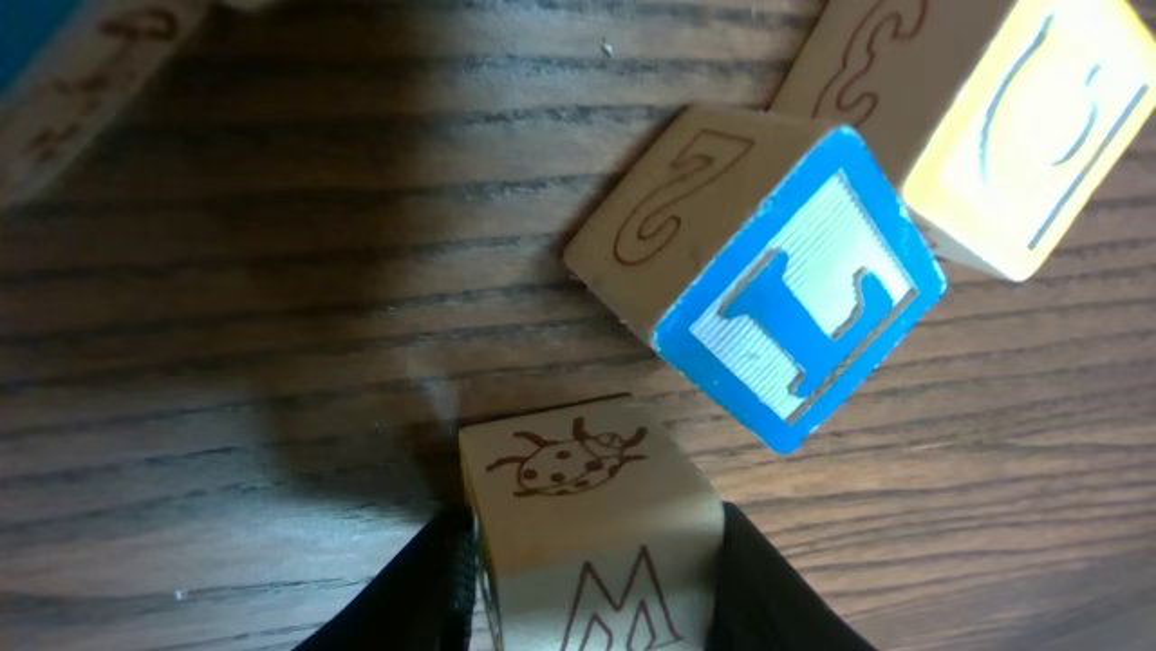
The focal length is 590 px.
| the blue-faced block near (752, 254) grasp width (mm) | 41 |
